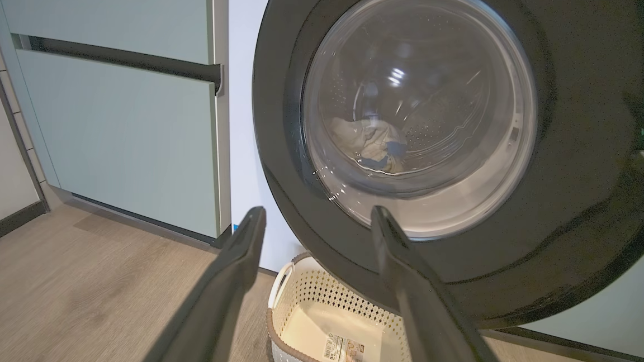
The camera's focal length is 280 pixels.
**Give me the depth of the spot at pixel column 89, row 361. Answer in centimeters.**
Maybe 50.9 centimeters.

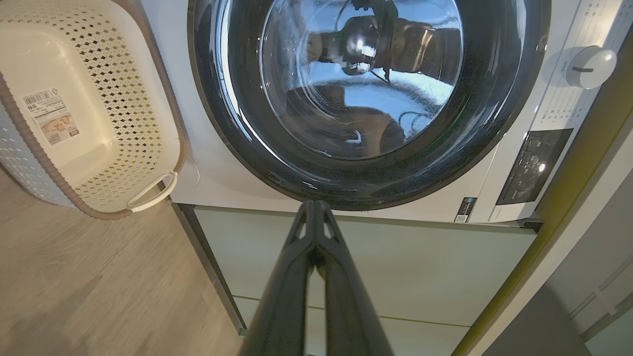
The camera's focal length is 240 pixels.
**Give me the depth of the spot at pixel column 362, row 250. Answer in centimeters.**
Maybe 57.9 centimeters.

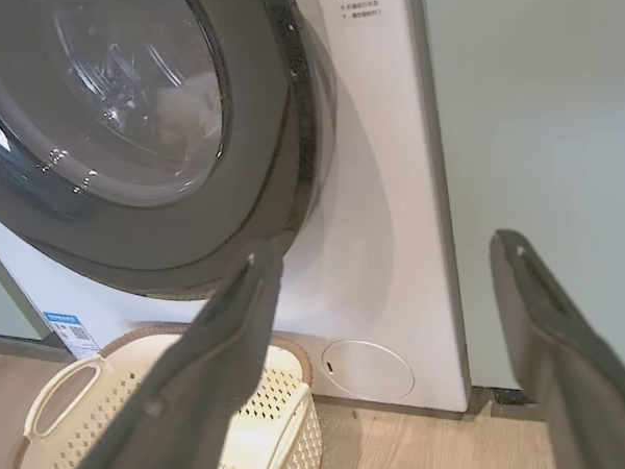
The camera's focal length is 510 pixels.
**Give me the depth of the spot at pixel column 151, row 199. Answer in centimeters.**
Maybe 55.3 centimeters.

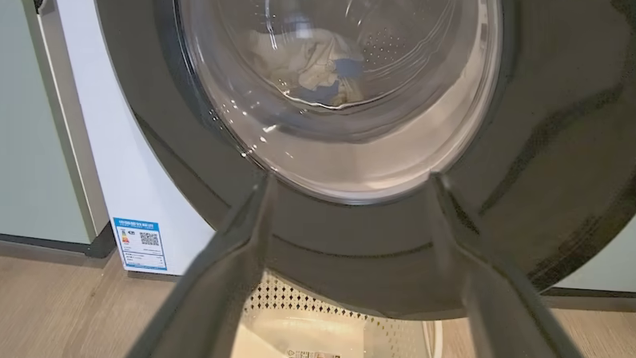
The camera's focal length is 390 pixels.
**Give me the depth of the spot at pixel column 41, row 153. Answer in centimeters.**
Maybe 55.1 centimeters.

